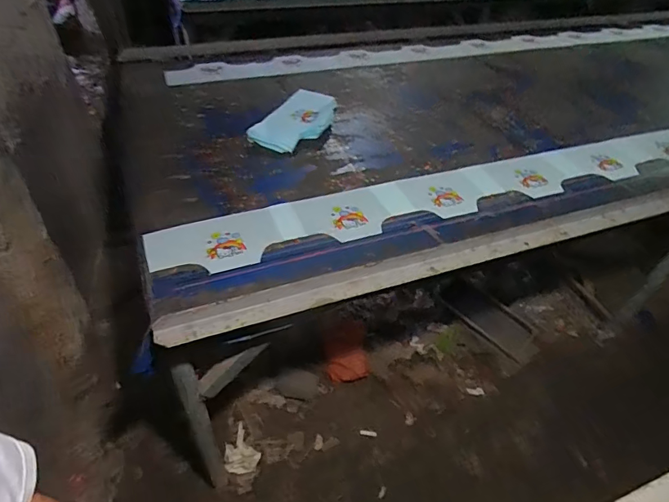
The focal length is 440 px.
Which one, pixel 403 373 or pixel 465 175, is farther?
pixel 403 373

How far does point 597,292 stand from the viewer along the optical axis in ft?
6.732

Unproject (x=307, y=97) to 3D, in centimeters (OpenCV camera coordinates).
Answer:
(-7.9, -44.6, 129.1)

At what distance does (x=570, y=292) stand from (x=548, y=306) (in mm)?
116

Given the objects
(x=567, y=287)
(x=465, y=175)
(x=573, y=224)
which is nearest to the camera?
(x=573, y=224)

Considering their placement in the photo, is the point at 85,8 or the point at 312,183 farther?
the point at 85,8

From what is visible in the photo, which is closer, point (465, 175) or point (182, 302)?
point (182, 302)

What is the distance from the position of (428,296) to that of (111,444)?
134.1 cm

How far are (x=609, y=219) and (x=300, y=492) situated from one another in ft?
4.048

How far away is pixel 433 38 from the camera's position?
6.181 feet

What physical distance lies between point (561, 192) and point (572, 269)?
1.184m

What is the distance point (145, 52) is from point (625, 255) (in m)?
2.167

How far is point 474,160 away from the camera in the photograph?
1215 mm

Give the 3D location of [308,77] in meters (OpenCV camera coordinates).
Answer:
(-0.091, -0.601, 1.543)

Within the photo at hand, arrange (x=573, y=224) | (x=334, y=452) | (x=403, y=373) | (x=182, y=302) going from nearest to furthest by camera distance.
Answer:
(x=182, y=302) → (x=573, y=224) → (x=334, y=452) → (x=403, y=373)

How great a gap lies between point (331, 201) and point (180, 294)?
404mm

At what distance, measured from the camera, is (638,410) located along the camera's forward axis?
6.797ft

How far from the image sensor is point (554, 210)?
1.089m

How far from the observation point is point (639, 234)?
1969 millimetres

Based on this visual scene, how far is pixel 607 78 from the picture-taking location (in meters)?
1.574

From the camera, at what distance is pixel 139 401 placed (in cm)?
168.0

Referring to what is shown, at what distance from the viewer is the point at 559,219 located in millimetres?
1019

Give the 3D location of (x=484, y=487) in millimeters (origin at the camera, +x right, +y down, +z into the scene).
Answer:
(494, 782, 1468)
